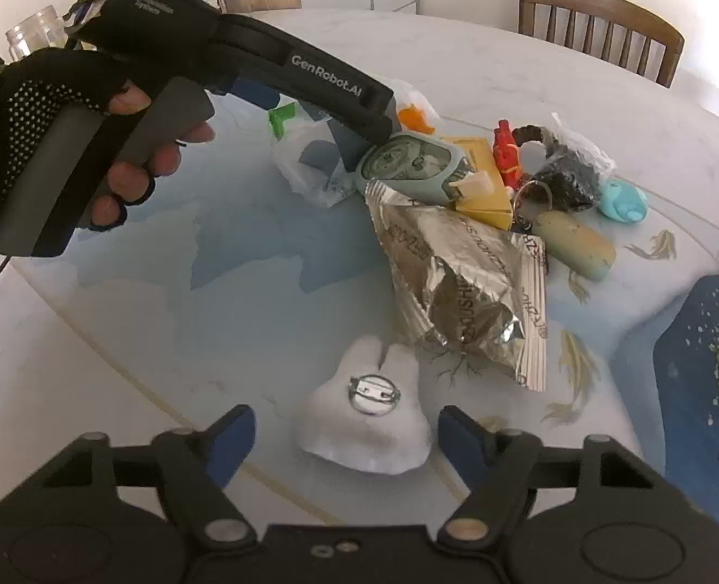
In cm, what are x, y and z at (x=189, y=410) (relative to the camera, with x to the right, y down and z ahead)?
(-7.3, 5.0, 16.0)

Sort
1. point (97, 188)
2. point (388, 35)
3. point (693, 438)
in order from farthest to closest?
point (388, 35) → point (97, 188) → point (693, 438)

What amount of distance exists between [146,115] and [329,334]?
0.13 m

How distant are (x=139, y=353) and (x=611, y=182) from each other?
0.915 feet

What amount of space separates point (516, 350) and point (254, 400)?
106 millimetres

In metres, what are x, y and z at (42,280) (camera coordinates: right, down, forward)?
(-0.219, -0.012, 0.221)

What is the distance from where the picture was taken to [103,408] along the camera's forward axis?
0.532 ft

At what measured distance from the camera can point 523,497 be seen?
63 mm

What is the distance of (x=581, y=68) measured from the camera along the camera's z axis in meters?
0.36

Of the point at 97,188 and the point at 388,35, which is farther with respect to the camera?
the point at 388,35

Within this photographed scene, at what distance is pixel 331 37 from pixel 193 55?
359 millimetres

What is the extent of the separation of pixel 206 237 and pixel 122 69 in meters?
0.11

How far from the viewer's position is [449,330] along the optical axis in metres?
0.15

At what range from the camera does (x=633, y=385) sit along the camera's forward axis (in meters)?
0.15

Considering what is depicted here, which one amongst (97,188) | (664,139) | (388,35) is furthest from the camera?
(388,35)

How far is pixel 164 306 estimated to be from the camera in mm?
196

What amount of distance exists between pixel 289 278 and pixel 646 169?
0.890 feet

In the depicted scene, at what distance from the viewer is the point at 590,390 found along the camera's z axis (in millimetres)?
152

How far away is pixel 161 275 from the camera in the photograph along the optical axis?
0.686 ft

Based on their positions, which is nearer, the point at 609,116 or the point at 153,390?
the point at 153,390

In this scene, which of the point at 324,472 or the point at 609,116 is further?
the point at 609,116

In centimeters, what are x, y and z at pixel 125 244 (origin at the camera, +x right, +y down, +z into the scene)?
(-14.9, -3.3, 23.0)

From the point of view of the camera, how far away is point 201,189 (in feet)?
0.83
